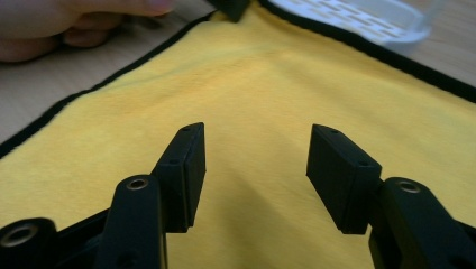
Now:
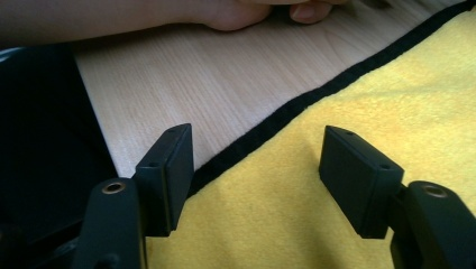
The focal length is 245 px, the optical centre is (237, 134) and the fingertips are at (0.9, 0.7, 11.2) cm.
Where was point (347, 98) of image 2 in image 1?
[100, 92]
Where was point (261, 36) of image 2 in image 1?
[53, 62]
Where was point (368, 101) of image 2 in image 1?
[116, 91]
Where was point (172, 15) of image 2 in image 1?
out of view
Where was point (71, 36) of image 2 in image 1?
out of view
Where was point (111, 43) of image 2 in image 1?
out of view
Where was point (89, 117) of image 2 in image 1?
out of view
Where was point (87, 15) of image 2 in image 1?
out of view
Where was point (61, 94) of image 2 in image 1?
out of view
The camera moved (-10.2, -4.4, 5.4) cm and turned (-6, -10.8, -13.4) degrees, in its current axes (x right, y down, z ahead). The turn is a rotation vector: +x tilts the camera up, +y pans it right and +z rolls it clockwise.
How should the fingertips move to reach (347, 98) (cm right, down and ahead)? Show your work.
Match in image 1: (100, 92)
Lens distortion: small
With the camera's turn undone = (100, 92) rotated by (6, 10.8, 13.4) degrees = (167, 45)
Parallax in x = 167 - 347 = -180 px
Pixels from centre = 167 - 237 = -70 px
Depth = (focal length * move right - pixels from centre * move ahead) / parallax = (245 * (-10.2) - (-70) * 5.4) / (-180) = (-2499 - (-378)) / (-180) = -2121 / (-180) = 11.8 cm
Right of the camera = (x - centre x) * depth / focal length = (347 - 237) * 11.8 / 245 = 5.3 cm
Down from the camera = (y - centre y) * depth / focal length = (98 - 134) * 11.8 / 245 = -1.7 cm
From the fingertips = (right, down, depth) - fingertips = (5.3, -1.7, 11.8) - (0.9, 0.7, 11.2) = (4.4, -2.4, 0.6) cm
Would closing now pinch that exact spot? no
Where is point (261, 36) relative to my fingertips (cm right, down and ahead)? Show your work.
Match in image 1: (53, 62)
Lens distortion: small
With the camera's turn undone = (53, 62) rotated by (6, 10.8, 13.4) degrees = (133, 9)
Parallax in x = 133 - 261 = -128 px
Pixels from centre = 133 - 237 = -104 px
Depth = (focal length * move right - pixels from centre * move ahead) / parallax = (245 * (-10.2) - (-104) * 5.4) / (-128) = (-2499 - (-561.6)) / (-128) = -1937.4 / (-128) = 15.1 cm
Right of the camera = (x - centre x) * depth / focal length = (261 - 237) * 15.1 / 245 = 1.5 cm
Down from the camera = (y - centre y) * depth / focal length = (36 - 134) * 15.1 / 245 = -6.0 cm
From the fingertips = (right, down, depth) - fingertips = (1.5, -6.0, 15.1) - (0.9, 0.7, 11.2) = (0.6, -6.7, 3.9) cm
Would closing now pinch that exact spot? no
